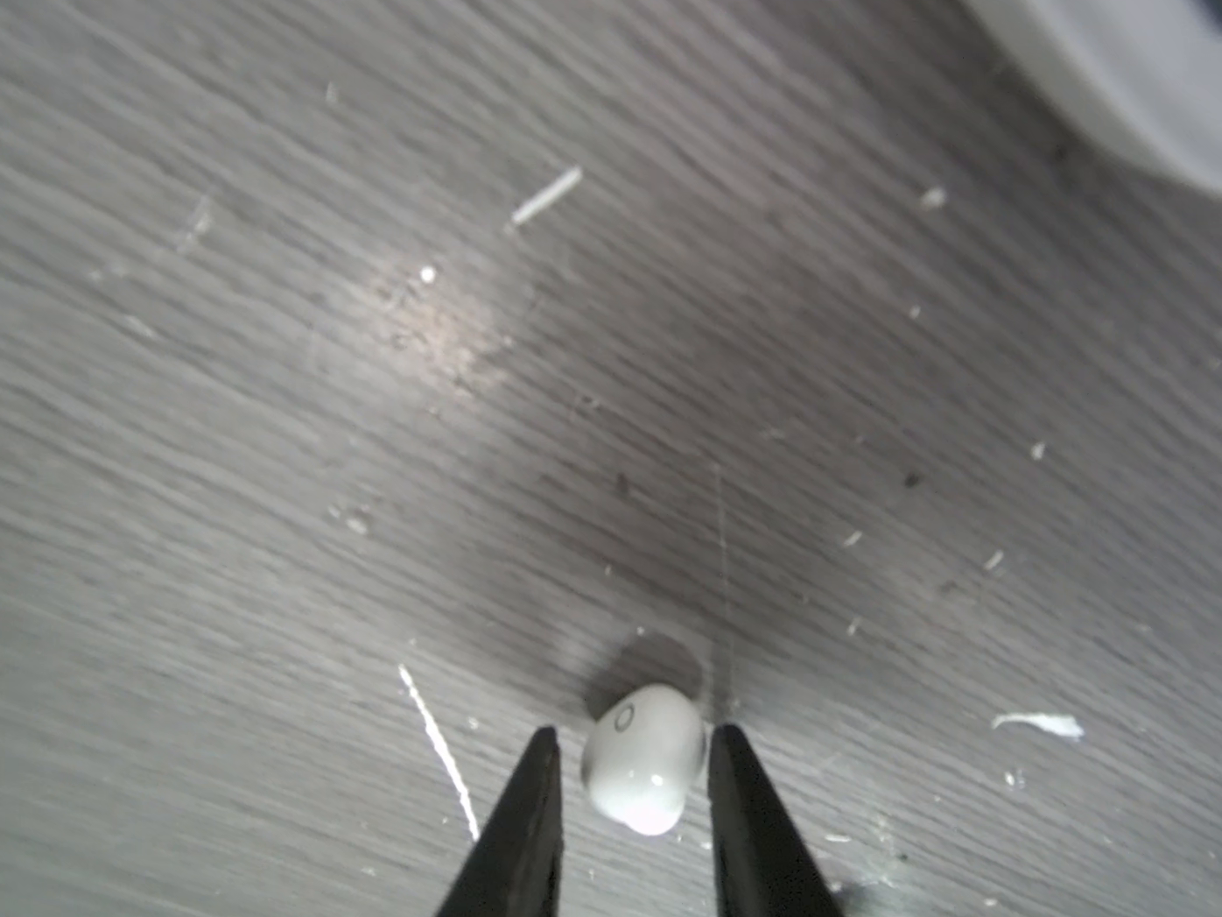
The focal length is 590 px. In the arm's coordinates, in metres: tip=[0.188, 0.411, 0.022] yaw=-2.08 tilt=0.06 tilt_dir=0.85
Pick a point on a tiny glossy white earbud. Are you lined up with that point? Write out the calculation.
Tiny glossy white earbud: pixel (643, 758)
Where the gripper would land: (632, 757)
Error right in the image ≈ 0.002 m
Error up in the image ≈ 0.003 m
Image right, in the arm's axes = (cos(yaw), sin(yaw)) = (cos(-2.08), sin(-2.08)) = (-0.487, -0.873)
Image up, in the arm's axes = (-sin(yaw), cos(yaw)) = (0.873, -0.487)
Move = error right × image right + error up × image up = 0.002 × (-0.487, -0.873) + 0.003 × (0.873, -0.487) = (0.002, -0.003) m
Goal = tip + move = (0.188, 0.411) + (0.002, -0.003) = (0.190, 0.408) m
Distance to move = √(0.002² + (-0.003)²) = 0.004 m
Lined up (within 0.02 m)? 0.004 < 0.02, so yes
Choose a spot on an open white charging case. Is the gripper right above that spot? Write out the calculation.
Open white charging case: pixel (1183, 62)
Where the gripper would land: (632, 757)
Error right in the image ≈ 0.042 m
Error up in the image ≈ 0.090 m
Image right, in the arm's axes = (cos(yaw), sin(yaw)) = (cos(-2.08), sin(-2.08)) = (-0.487, -0.873)
Image up, in the arm's axes = (-sin(yaw), cos(yaw)) = (0.873, -0.487)
Move = error right × image right + error up × image up = 0.042 × (-0.487, -0.873) + 0.090 × (0.873, -0.487) = (0.058, -0.080) m
Goal = tip + move = (0.188, 0.411) + (0.058, -0.080) = (0.246, 0.331) m
Distance to move = √(0.058² + (-0.080)²) = 0.099 m
Lined up (within 0.02 m)? 0.099 ≥ 0.02, so no
